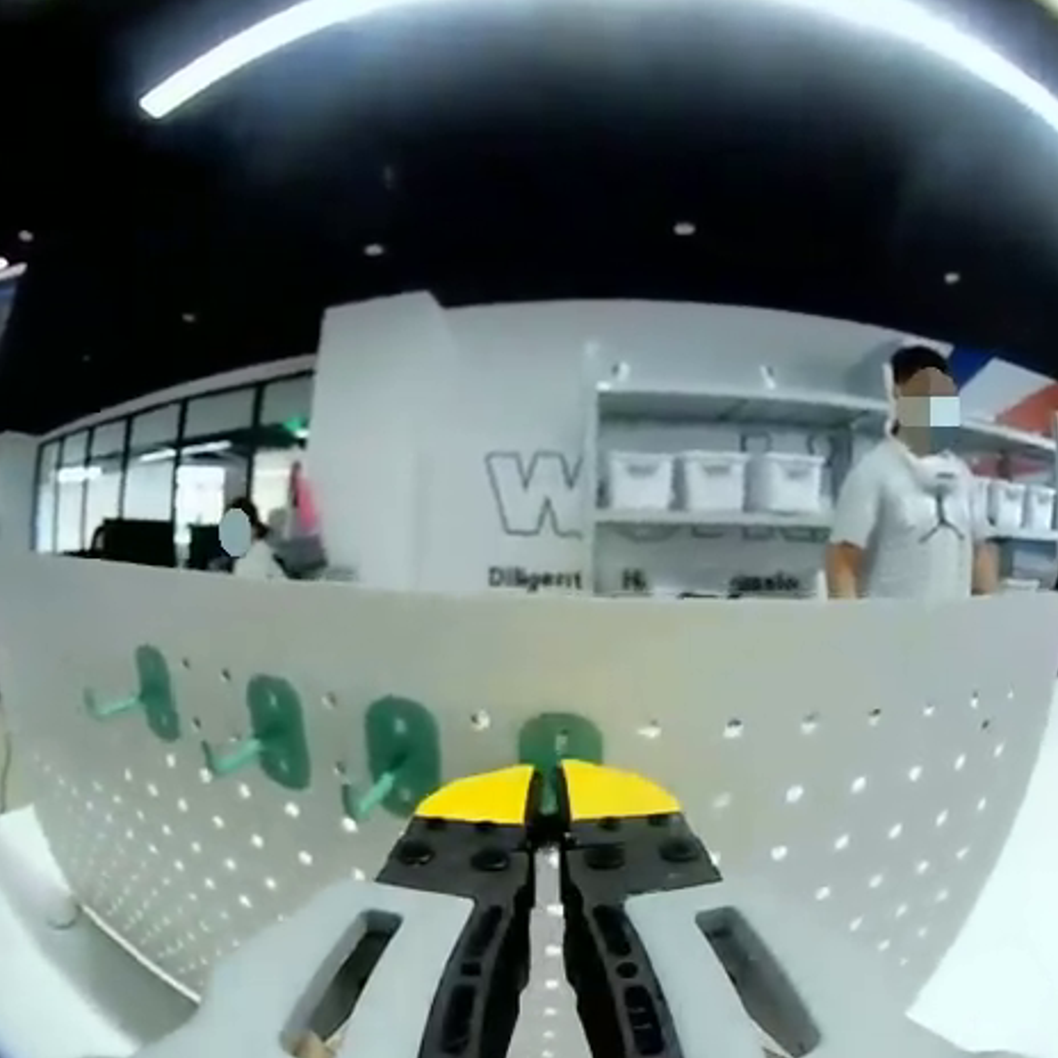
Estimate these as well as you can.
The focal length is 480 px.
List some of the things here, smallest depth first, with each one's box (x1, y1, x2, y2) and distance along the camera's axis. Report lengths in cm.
1. green plastic hook: [520, 714, 604, 814], 13.7 cm
2. white storage bin: [750, 451, 825, 513], 188.0 cm
3. white storage bin: [679, 451, 748, 513], 198.0 cm
4. white storage bin: [609, 451, 675, 511], 200.9 cm

